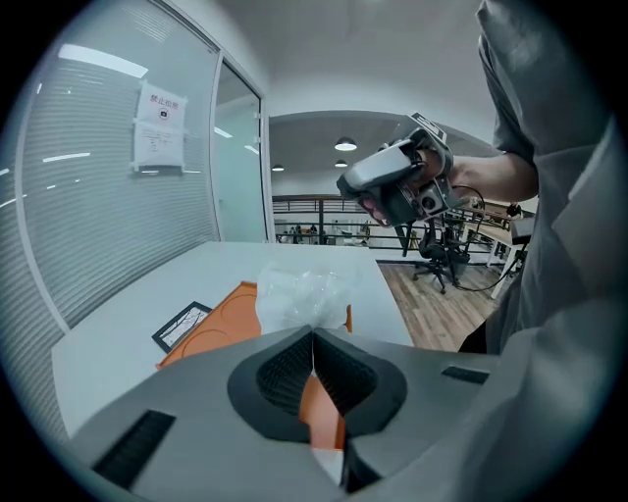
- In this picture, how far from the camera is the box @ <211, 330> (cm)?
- 20.0 cm
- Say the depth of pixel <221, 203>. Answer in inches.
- 42.9 in
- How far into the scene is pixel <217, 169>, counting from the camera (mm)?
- 924 mm
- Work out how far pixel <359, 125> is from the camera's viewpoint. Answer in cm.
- 285.9 cm
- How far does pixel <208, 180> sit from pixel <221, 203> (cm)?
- 24.3 cm
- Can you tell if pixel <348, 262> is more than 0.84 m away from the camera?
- No
